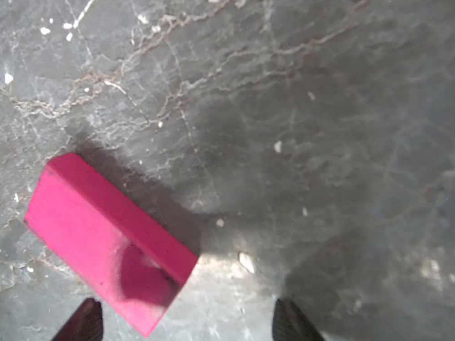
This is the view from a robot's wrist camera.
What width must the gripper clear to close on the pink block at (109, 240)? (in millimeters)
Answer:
Around 29 millimeters.
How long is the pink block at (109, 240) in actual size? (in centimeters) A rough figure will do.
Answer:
Around 6 centimeters.
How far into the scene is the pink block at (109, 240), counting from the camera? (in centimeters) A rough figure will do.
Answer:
Around 10 centimeters.
